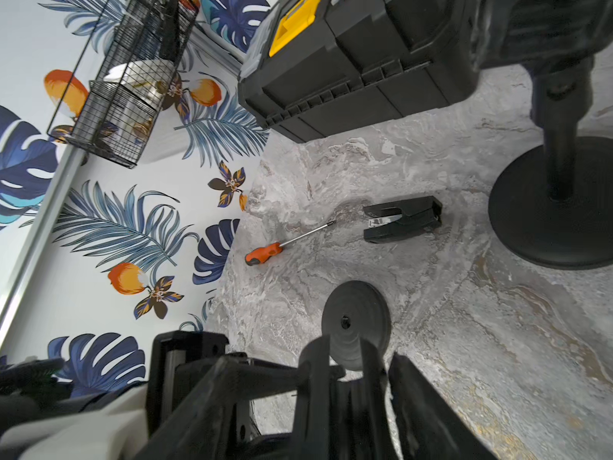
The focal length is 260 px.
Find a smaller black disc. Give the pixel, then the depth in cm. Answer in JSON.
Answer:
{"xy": [356, 319], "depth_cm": 34.2}

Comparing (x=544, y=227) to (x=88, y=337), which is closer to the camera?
(x=544, y=227)

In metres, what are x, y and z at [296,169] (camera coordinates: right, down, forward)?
(-0.023, -0.135, 0.611)

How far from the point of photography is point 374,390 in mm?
80

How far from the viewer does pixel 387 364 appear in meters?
0.32

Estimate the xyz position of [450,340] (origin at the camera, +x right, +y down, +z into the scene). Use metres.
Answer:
(0.153, 0.109, 0.269)

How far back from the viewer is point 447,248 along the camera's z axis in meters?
0.30

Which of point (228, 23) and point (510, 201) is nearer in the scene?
point (510, 201)

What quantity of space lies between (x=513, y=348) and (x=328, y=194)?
34.4 cm

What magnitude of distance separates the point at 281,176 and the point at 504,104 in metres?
0.47

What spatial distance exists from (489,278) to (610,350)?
0.297ft

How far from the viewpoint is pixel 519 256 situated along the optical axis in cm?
24.3

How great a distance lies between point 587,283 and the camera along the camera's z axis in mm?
208

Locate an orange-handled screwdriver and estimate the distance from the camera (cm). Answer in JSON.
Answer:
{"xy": [272, 251], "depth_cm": 55.2}

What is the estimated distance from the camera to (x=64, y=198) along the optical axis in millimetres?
571

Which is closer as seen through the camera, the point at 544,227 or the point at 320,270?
the point at 544,227

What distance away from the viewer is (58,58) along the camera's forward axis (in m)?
0.56

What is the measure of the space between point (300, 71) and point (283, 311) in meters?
0.38

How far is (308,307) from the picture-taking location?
448 millimetres
